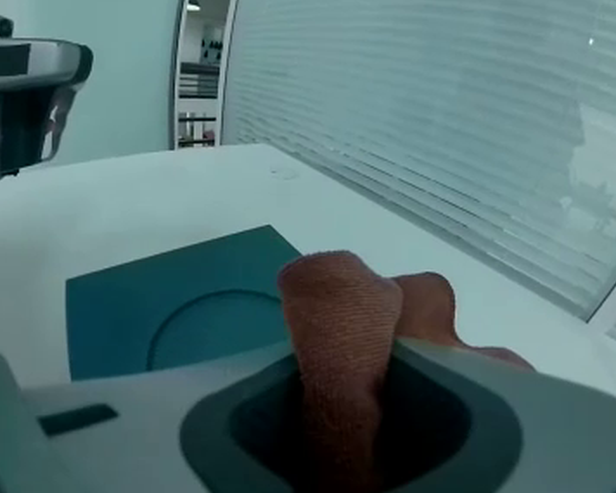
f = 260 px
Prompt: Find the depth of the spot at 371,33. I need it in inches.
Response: 14.2 inches

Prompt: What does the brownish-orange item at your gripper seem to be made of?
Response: Fabric

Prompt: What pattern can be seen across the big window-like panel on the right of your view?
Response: Horizontal stripes

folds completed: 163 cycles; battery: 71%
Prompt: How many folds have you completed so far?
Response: 163 cycles

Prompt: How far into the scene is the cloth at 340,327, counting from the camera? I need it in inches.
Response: 3.2 inches

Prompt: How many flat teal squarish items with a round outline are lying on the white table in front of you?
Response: One

